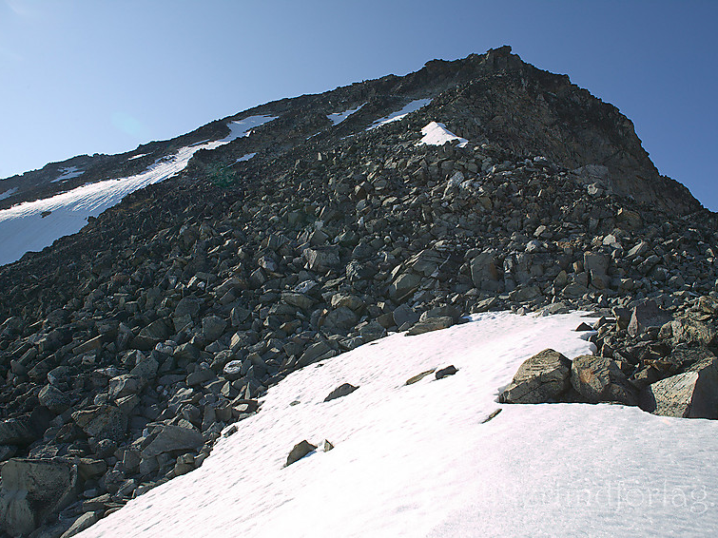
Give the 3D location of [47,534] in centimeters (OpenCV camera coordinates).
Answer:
(-489, 418, 676)

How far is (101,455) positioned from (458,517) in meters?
8.16

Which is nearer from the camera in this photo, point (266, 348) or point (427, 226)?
point (266, 348)

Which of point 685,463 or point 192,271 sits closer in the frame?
point 685,463

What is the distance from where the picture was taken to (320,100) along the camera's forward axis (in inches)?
1682

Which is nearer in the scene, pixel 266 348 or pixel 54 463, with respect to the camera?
pixel 54 463

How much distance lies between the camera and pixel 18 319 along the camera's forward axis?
1435cm

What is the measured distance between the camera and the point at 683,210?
25.8 m

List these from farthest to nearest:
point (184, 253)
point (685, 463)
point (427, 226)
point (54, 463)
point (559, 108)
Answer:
1. point (559, 108)
2. point (184, 253)
3. point (427, 226)
4. point (54, 463)
5. point (685, 463)

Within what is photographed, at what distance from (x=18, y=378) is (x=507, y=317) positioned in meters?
12.5

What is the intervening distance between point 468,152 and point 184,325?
11631 millimetres

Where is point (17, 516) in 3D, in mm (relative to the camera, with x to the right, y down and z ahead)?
(-5534, 4022, 7009)

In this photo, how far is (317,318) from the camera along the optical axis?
39.1 ft

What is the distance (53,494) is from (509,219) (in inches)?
502

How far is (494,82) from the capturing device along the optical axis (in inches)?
1003

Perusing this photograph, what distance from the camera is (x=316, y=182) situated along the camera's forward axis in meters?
18.6

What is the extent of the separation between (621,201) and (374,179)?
8.76 metres

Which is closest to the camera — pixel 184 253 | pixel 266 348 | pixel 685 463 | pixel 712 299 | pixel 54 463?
pixel 685 463

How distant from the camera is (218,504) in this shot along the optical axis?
5.82 meters

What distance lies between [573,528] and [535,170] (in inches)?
529

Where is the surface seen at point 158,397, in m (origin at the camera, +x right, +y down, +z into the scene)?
(-4.80, 3.09, 10.20)

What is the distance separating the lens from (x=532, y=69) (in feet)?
97.1

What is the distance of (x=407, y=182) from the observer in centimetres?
1607
